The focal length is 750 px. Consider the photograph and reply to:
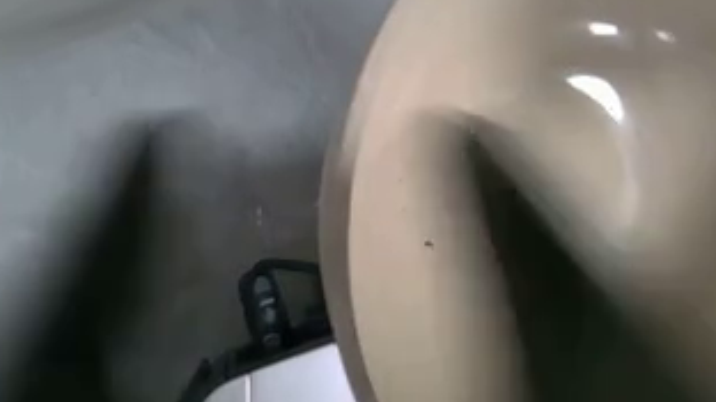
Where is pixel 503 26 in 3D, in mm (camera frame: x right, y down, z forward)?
(26, -32, 140)

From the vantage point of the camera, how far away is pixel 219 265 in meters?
0.667

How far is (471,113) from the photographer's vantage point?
0.480ft

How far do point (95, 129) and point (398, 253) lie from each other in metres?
0.549

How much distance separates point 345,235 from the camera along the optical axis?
12.7 cm

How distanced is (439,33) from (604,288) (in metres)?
0.063

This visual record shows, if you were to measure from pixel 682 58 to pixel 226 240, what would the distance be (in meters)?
0.549

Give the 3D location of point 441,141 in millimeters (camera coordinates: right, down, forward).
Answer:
(15, -11, 144)

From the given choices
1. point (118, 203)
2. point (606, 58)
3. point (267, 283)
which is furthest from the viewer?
point (118, 203)

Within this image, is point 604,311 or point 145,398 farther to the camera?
point 145,398

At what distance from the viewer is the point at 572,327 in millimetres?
152

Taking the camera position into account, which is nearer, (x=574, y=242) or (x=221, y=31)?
(x=574, y=242)

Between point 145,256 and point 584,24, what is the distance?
56.4cm

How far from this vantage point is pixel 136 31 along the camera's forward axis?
62.4 centimetres

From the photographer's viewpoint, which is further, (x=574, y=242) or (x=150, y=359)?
(x=150, y=359)

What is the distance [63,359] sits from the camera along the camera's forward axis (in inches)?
25.68

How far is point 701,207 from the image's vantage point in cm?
15.6

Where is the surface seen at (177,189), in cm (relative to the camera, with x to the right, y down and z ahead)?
(-16.1, -1.0, 65.1)

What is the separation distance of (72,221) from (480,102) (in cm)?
56.2

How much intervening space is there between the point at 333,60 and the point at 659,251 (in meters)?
0.534

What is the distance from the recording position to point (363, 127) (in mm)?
123

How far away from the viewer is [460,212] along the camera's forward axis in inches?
5.83

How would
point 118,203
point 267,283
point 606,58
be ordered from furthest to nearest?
point 118,203 → point 267,283 → point 606,58
